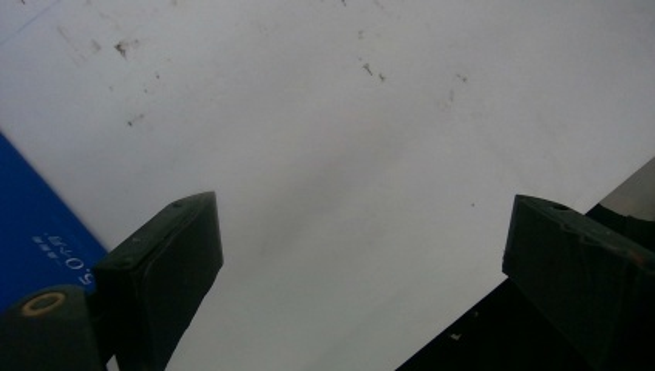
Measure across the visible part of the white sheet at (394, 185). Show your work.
Real size ≈ 35.2 cm
Edges: (51, 185), (617, 185)
Size in pixels = 617 - 51 = 566 px
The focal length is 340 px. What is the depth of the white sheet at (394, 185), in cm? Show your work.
Distance from the camera = focal length × real size / size in pixels = 340 × 35.2 / 566 = 21.1 cm
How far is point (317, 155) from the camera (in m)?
0.202
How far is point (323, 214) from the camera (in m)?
0.204
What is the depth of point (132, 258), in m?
0.063
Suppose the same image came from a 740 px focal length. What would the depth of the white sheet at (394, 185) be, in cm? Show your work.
Distance from the camera = focal length × real size / size in pixels = 740 × 35.2 / 566 = 46.0 cm
